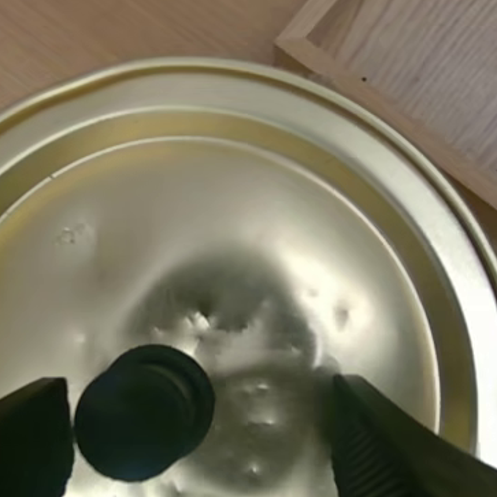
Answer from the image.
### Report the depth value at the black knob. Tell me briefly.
About 105 millimeters.

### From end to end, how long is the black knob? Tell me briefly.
About 32 millimeters, I think.

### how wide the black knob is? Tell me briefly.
Best guess: 23 millimeters.

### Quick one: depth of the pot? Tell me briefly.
Its depth is about 137 millimeters.

